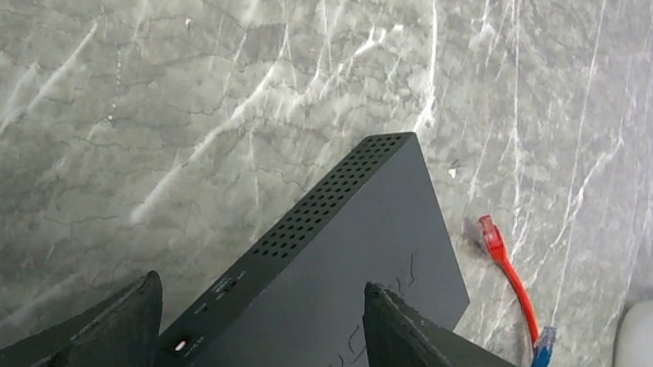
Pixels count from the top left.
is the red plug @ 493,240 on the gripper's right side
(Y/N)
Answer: Y
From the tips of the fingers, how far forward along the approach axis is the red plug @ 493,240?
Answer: approx. 0.115 m
